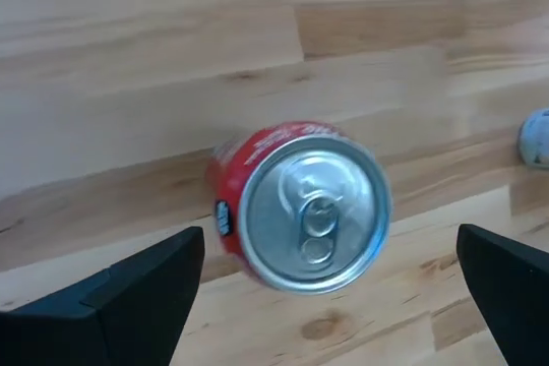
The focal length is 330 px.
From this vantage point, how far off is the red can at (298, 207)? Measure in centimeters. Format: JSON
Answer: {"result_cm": 11.0}
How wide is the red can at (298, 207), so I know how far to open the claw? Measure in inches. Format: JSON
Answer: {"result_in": 2.5}
